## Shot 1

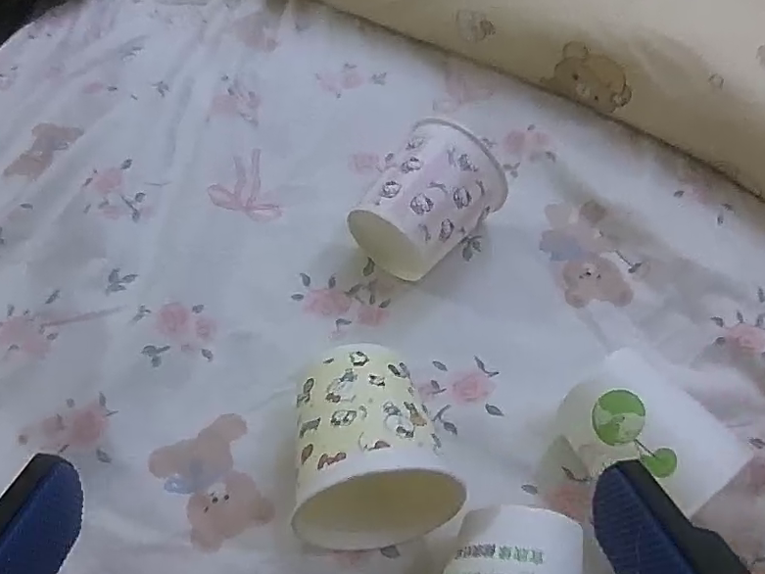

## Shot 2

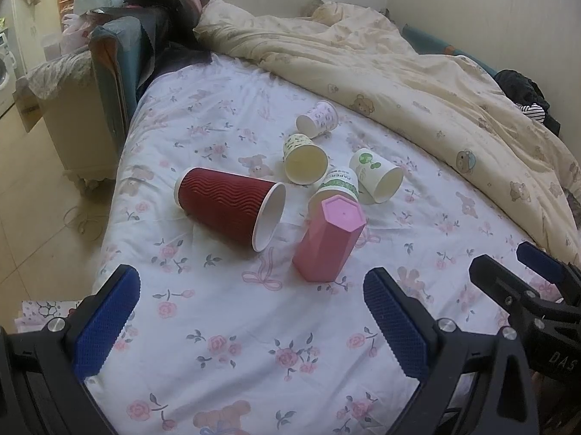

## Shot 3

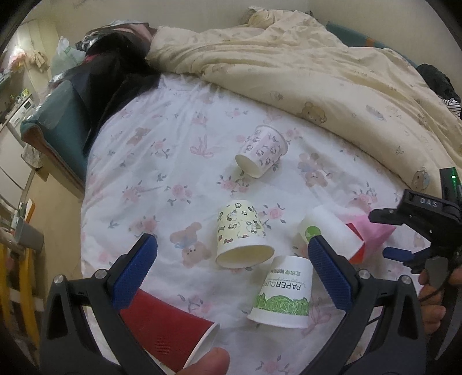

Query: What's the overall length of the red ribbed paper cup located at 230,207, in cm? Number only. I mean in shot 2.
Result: 14.0
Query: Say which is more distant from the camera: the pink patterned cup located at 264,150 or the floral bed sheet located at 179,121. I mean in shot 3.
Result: floral bed sheet
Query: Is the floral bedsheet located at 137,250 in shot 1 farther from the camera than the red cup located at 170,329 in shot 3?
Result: Yes.
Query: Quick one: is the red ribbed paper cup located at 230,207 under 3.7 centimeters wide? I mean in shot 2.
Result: No.
